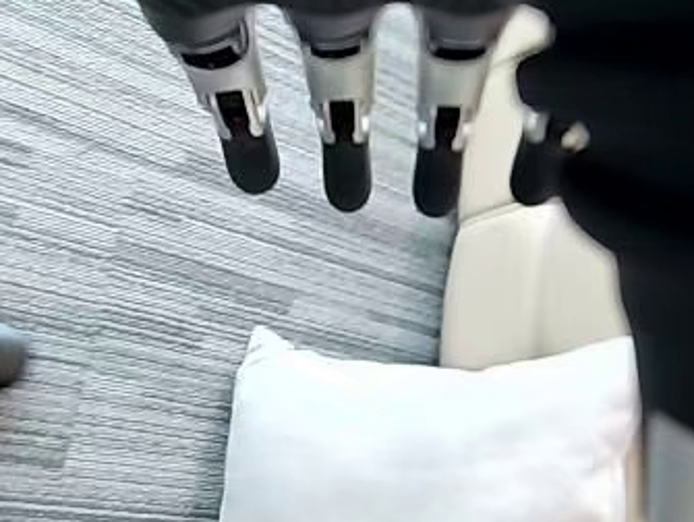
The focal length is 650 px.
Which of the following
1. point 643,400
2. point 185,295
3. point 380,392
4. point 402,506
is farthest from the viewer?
point 185,295

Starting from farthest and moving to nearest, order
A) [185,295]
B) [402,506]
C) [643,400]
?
1. [185,295]
2. [402,506]
3. [643,400]

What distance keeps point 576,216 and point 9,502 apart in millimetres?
658

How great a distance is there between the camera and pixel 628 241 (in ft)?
0.198

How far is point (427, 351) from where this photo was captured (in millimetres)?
777

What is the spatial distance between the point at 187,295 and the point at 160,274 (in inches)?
1.26

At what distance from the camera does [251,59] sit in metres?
0.149

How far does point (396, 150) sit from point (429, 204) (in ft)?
2.011

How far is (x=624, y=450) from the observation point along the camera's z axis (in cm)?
43.8

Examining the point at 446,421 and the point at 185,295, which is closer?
the point at 446,421

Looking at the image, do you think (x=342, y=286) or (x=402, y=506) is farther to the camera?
(x=342, y=286)

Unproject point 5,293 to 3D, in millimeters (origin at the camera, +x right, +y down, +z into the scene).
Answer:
(-300, 31, 632)

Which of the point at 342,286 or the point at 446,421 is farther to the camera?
the point at 342,286

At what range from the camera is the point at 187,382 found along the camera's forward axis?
2.189ft

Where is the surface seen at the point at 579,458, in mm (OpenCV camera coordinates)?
(169, 144, 446)

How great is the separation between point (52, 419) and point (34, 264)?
14.3 cm

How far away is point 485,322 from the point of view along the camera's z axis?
0.732 m

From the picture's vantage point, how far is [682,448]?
60 mm

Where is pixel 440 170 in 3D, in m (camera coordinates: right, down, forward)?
(0.026, -0.025, 0.180)

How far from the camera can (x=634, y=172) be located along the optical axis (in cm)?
5.9

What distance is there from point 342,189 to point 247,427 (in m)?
0.505

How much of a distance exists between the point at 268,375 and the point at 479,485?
0.913ft

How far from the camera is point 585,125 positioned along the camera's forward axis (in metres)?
0.064
